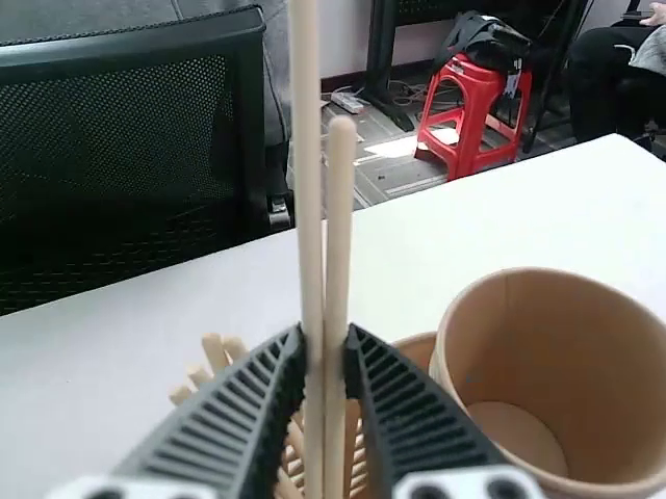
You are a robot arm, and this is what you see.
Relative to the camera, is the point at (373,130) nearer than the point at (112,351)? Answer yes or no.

no

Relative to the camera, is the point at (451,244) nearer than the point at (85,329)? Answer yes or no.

no

